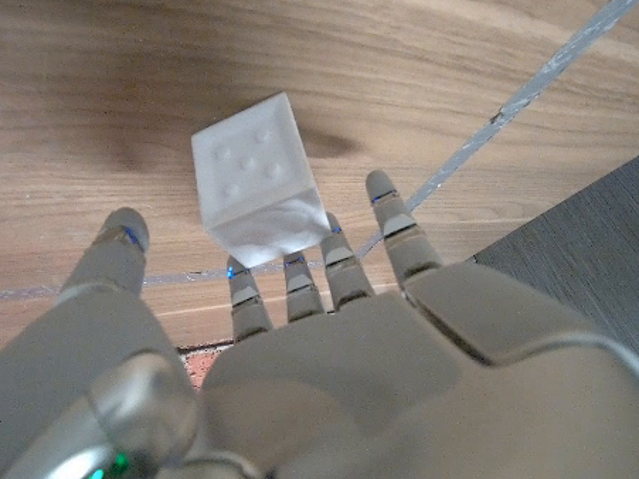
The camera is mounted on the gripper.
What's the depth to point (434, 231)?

Estimated at 36.7 cm.

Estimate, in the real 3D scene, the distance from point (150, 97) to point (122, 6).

~3.5 cm

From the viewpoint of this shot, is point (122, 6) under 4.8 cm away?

no

